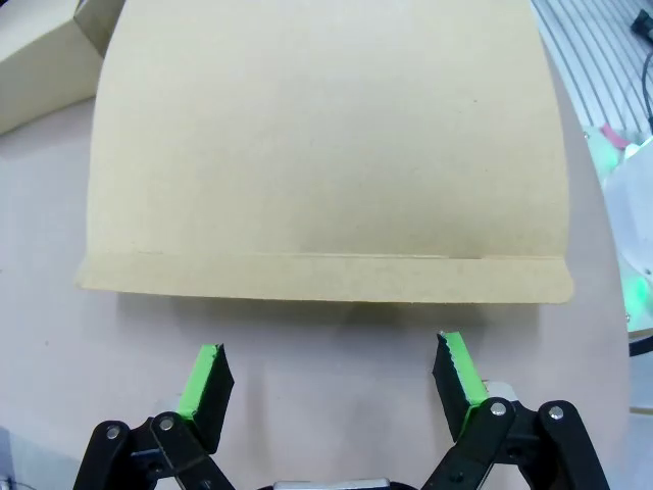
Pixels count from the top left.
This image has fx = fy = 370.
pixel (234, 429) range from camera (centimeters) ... 18
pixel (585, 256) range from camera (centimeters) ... 18
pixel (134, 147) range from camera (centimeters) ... 16
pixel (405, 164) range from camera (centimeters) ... 15
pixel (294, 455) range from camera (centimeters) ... 17
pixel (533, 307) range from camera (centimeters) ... 18
